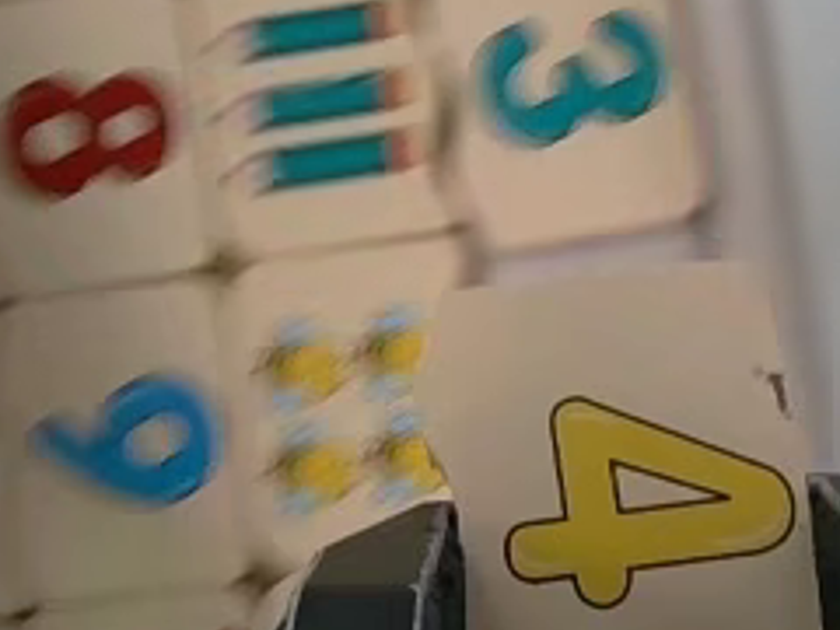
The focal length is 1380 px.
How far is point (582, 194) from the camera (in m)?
0.159
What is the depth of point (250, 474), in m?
0.159
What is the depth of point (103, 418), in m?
0.161
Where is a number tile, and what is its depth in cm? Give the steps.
Location: (554, 22)
Opposite edges: (459, 102), (681, 67)
Span in pixels = sqrt((681 - 459)^2 + (102 - 67)^2) = 225 px
Physical span: about 2.6 cm
Depth = focal length * physical span / span in pixels = 1380 * 2.6 / 225 = 15.9 cm
